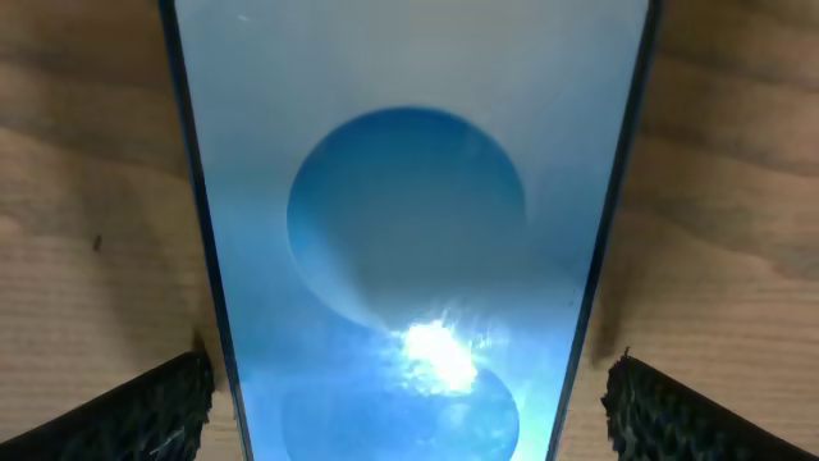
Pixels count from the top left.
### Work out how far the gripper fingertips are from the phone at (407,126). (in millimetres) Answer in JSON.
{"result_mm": 57}

